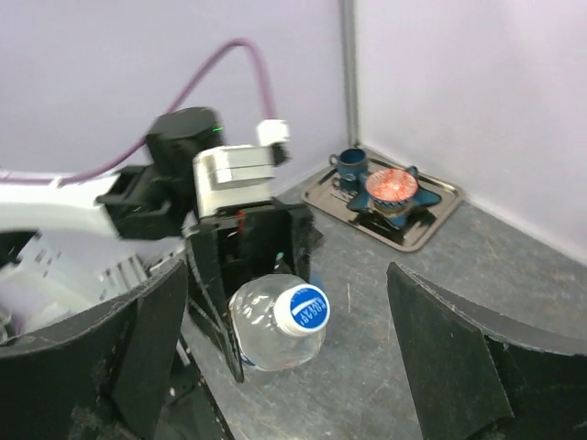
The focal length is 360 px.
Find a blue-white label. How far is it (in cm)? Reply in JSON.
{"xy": [308, 307], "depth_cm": 21.7}
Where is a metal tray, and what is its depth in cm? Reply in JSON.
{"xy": [323, 196], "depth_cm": 95.5}
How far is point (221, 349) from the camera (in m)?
0.291
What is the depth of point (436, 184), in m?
0.911
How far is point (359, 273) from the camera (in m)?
0.758
